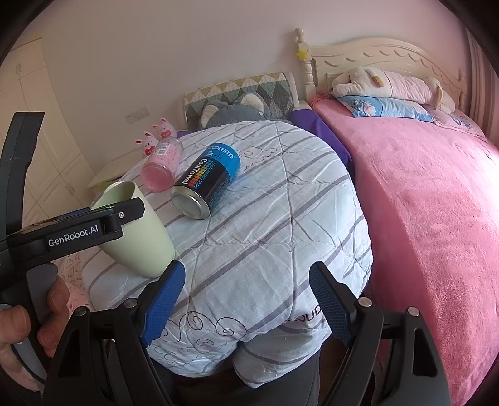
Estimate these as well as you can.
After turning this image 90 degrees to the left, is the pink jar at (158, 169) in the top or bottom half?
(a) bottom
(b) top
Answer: (a) bottom
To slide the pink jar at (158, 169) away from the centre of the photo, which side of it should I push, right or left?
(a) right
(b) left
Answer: (a) right
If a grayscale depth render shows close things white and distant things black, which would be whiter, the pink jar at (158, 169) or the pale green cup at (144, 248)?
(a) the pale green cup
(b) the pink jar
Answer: (a) the pale green cup
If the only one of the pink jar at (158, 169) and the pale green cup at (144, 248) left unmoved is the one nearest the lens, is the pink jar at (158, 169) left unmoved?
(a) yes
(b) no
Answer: (b) no
